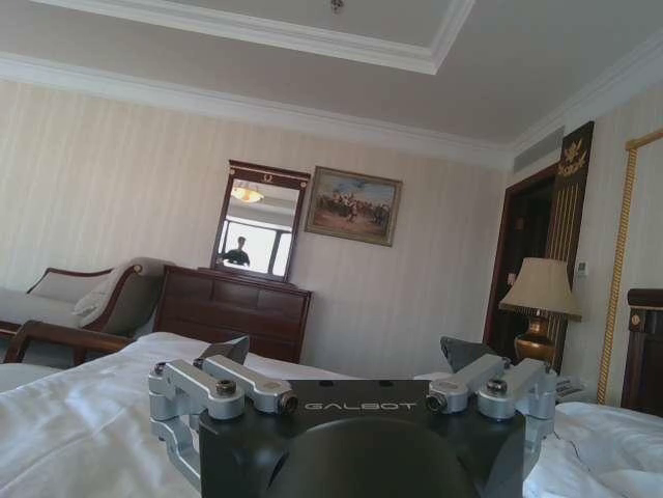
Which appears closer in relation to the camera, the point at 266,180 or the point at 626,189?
the point at 626,189

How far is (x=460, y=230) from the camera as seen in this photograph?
3.692 m

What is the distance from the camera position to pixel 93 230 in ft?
11.889

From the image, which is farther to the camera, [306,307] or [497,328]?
[497,328]

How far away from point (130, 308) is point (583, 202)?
3214 mm

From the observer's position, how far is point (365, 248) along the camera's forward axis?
3661 millimetres

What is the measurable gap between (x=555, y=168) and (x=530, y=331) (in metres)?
1.268

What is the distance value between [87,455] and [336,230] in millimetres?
3111

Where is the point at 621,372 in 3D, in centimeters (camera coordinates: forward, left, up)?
(194.7, -142.4, -58.7)

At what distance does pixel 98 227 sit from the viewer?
362.7cm

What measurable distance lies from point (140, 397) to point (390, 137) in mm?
3320

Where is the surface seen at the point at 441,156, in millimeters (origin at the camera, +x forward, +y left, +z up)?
(3740, -1060, 882)

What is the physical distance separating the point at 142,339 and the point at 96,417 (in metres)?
0.831

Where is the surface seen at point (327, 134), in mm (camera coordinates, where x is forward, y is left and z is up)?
(3735, -9, 1079)

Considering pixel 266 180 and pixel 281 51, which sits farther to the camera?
pixel 266 180

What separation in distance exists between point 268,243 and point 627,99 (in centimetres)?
270.5

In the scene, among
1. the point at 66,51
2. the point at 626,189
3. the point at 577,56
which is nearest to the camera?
the point at 626,189

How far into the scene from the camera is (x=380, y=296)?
363.0 cm

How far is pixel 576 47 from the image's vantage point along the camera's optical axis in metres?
2.279

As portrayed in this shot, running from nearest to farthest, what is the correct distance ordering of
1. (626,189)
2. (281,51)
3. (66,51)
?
(626,189)
(281,51)
(66,51)

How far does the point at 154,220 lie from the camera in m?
3.642

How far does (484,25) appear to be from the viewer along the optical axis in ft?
7.354

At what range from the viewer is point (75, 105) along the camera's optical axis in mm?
3713
